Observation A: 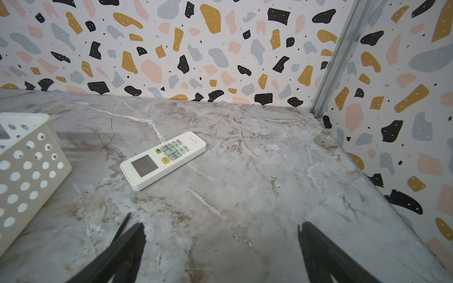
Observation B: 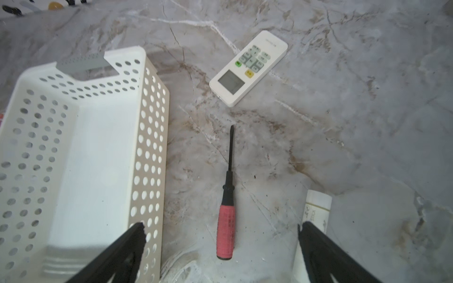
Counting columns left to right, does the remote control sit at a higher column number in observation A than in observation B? no
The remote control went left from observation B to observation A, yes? yes
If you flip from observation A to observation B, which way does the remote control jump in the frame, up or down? up
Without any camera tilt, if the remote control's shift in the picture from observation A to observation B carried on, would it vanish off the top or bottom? top
